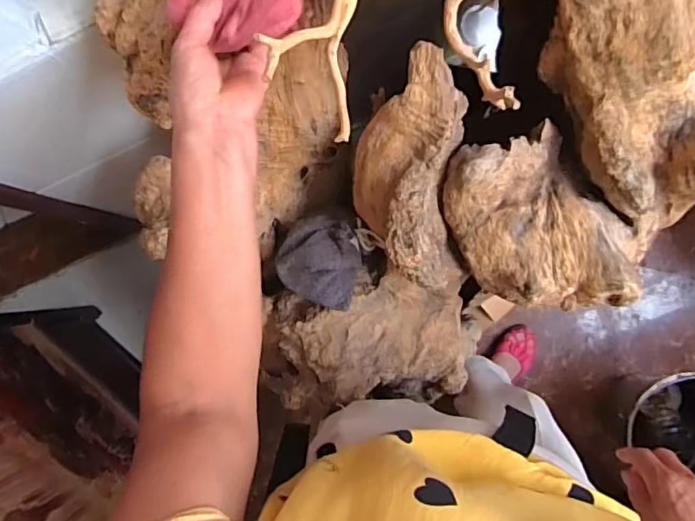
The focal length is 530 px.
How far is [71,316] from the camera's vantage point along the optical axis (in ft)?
3.850

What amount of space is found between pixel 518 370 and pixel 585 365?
15.7 centimetres

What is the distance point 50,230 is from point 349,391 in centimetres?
98.7

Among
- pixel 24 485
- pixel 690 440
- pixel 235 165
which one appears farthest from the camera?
pixel 690 440

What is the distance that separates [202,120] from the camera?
36.3 centimetres

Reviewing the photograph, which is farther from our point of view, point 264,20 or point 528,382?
point 528,382

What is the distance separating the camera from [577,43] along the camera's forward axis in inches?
16.67

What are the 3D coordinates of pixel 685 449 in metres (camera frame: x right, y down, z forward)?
(0.707, 0.396, 1.149)

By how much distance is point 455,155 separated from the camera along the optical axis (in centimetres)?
52.6

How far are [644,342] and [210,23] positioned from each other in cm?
123.2

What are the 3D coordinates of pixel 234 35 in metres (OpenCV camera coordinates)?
(-0.082, -0.162, 0.379)

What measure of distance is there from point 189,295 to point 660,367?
1.240m

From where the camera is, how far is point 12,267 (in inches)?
52.32

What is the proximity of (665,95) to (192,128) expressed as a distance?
1.268 feet

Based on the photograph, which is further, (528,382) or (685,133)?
(528,382)

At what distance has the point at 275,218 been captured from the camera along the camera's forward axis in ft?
2.239

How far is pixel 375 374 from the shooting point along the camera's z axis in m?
0.694

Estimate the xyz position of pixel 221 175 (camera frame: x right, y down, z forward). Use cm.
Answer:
(-8.9, -6.0, 36.9)

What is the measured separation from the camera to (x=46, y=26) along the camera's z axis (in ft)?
1.756

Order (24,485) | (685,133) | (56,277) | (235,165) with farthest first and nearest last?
(56,277) > (24,485) > (685,133) > (235,165)

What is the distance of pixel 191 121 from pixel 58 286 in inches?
47.32

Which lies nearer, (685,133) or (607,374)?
(685,133)

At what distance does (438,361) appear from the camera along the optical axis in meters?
0.728
